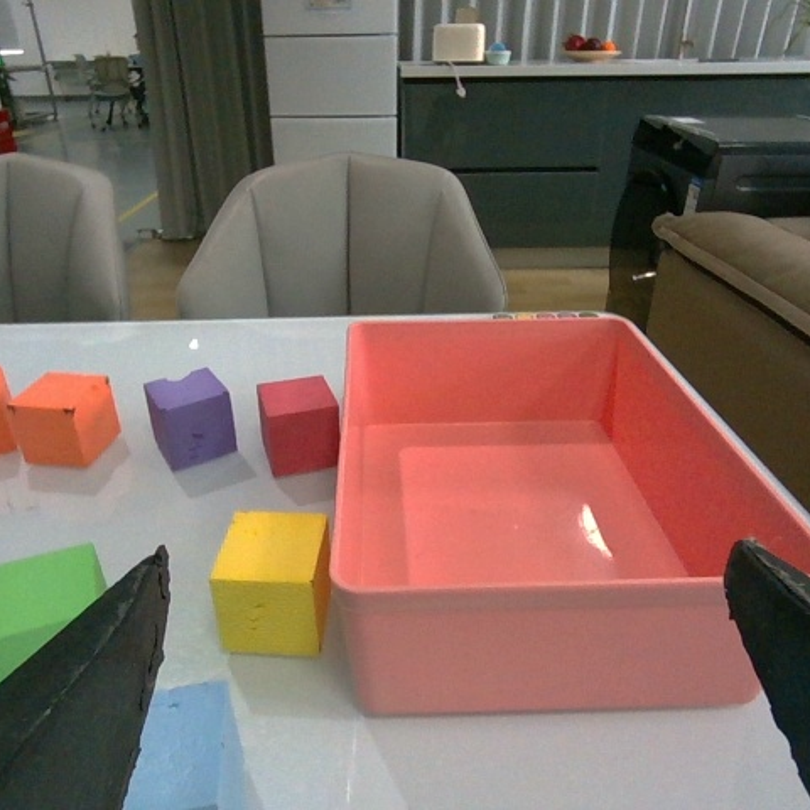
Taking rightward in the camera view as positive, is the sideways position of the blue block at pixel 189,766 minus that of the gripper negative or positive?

Negative.

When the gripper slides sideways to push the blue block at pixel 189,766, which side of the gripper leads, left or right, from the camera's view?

Left.

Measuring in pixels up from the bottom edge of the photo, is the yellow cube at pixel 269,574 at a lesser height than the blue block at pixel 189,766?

No.

